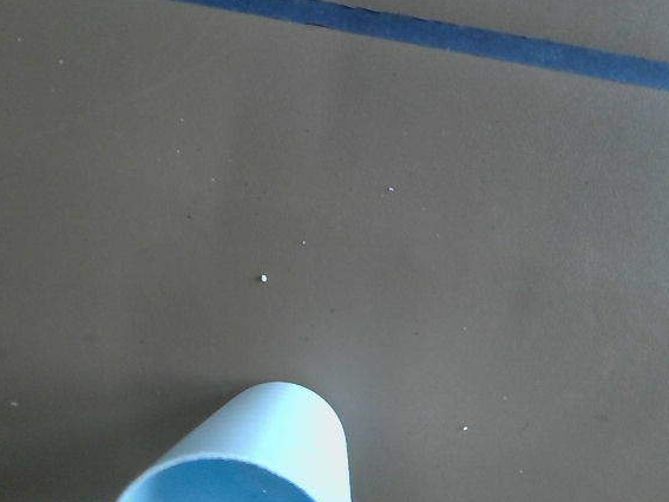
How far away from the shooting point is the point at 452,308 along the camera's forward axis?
228 millimetres

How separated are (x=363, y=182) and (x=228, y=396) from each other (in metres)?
0.112

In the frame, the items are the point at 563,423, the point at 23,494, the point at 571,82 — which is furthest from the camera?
the point at 23,494

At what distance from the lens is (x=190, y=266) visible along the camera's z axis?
0.237 m

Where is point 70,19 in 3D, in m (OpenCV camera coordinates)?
(-0.108, -0.095, 0.227)

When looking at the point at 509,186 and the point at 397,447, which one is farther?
the point at 397,447

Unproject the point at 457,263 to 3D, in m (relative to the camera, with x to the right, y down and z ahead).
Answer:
(0.051, 0.005, 0.225)

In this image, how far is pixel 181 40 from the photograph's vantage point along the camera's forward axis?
0.223 metres

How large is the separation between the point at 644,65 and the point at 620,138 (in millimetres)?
28

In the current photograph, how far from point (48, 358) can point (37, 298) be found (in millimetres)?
28

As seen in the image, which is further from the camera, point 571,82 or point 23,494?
point 23,494

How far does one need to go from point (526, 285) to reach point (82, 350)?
0.197 m

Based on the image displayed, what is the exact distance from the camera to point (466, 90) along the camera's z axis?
0.214m

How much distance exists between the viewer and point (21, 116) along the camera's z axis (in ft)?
0.771

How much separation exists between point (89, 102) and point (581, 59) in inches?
7.82

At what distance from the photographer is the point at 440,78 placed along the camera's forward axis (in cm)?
21.5

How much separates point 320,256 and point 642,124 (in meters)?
0.137

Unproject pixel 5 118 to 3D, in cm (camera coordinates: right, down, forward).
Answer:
(-14.0, -5.6, 23.6)

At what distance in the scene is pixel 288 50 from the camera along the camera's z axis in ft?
0.719

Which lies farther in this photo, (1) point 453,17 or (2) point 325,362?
(2) point 325,362

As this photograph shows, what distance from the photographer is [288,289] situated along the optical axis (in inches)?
9.21

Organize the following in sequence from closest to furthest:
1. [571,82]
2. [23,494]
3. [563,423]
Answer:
[571,82]
[563,423]
[23,494]

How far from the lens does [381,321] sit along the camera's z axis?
0.232 meters
